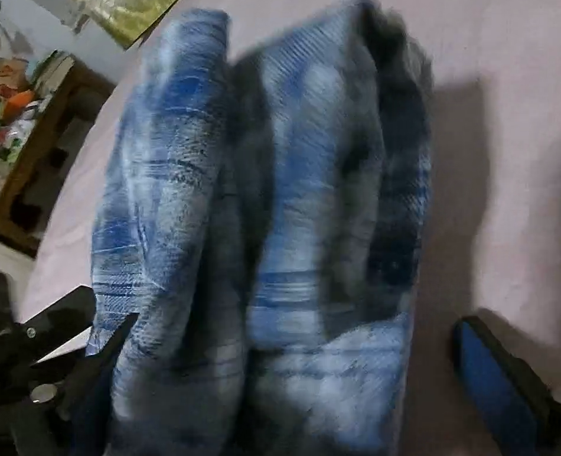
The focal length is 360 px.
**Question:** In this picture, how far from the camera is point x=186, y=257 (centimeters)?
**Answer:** 9.1 cm

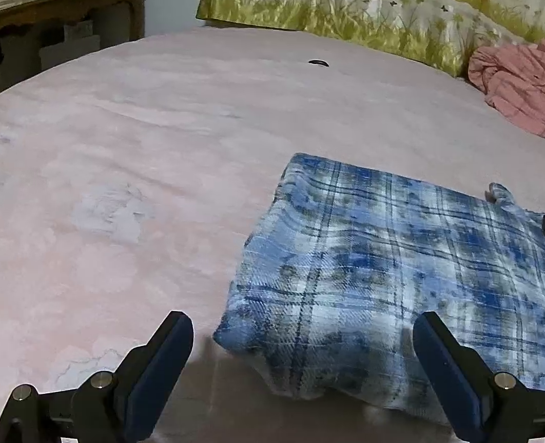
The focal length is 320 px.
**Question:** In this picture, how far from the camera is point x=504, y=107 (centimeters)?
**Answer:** 80.0 cm

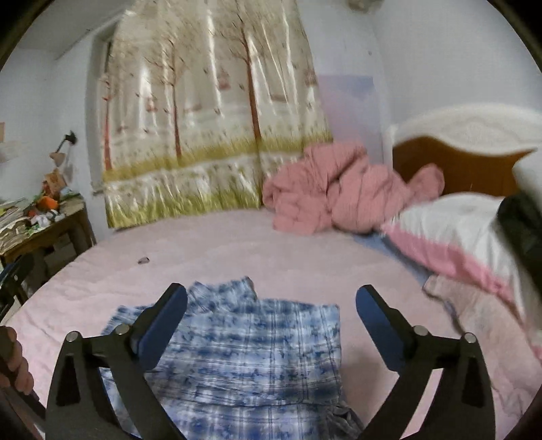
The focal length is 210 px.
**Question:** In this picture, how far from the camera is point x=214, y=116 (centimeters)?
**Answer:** 102.9 cm

